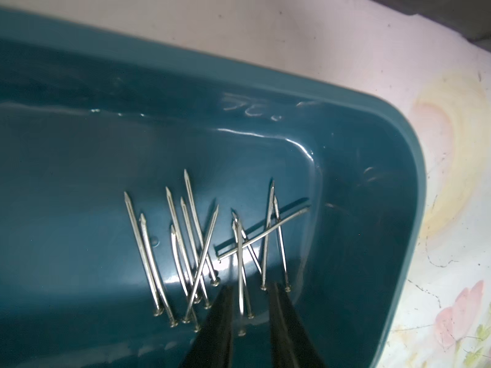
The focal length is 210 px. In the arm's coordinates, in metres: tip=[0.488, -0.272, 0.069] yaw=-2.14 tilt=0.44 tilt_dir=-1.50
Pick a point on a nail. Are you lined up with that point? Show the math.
Nail: pixel (215, 280)
Where the gripper would land: (228, 249)
Gap right in the picture ≈ -0.010 m
Gap up in the picture ≈ -0.020 m
Picture right, in the arm's axes = (cos(yaw), sin(yaw)) = (cos(-2.14), sin(-2.14)) = (-0.539, -0.842)
Picture up, in the arm's axes = (-sin(yaw), cos(yaw)) = (0.842, -0.539)
Move = gap right × picture right + gap up × picture up = -0.010 × (-0.539, -0.842) + (-0.020) × (0.842, -0.539) = (-0.011, 0.019) m
New position = tip + move = (0.488, -0.272) + (-0.011, 0.019) = (0.477, -0.253) m
Length of the move = √((-0.011)² + 0.019²) = 0.022 m
Lined up (within 0.02 m)? 0.022 ≥ 0.02, so no
